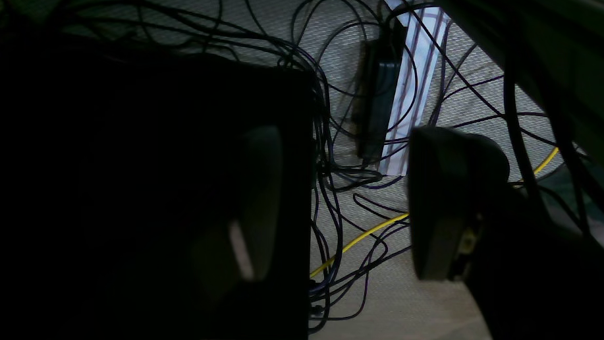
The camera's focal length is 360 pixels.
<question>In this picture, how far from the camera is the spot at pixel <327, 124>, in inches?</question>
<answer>around 26.4 inches</answer>
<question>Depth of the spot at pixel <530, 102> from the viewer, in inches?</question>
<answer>around 25.9 inches</answer>
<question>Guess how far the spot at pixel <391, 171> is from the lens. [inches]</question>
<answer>around 27.9 inches</answer>
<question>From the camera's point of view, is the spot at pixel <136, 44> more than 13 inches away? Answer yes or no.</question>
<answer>yes</answer>
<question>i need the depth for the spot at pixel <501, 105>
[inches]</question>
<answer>around 26.1 inches</answer>
